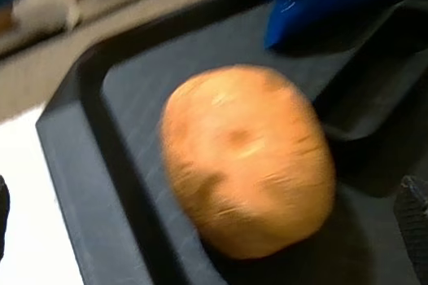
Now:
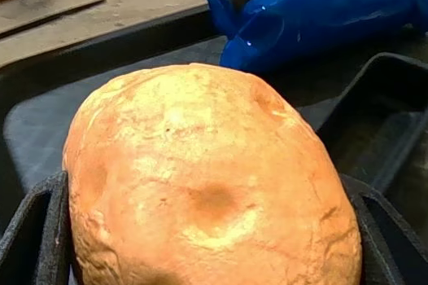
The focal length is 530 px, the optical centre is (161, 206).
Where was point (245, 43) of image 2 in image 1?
[288, 5]
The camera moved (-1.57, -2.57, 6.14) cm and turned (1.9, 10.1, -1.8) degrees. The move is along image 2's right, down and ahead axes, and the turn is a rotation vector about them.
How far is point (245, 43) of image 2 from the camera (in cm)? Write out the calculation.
In image 1: (288, 5)
Lens distortion: small
With the camera's turn undone = (288, 5) rotated by (-1.9, -10.1, 1.8) degrees = (197, 32)
Disparity in x = 197 - 245 = -48 px
Pixels from centre = 197 - 161 = 36 px
Depth = (focal length * move right - pixels from centre * move ahead) / disparity = (530 * (-1.57) - 36 * 6.14) / (-48) = (-832.1 - 221.04) / (-48) = -1053.14 / (-48) = 21.9 cm
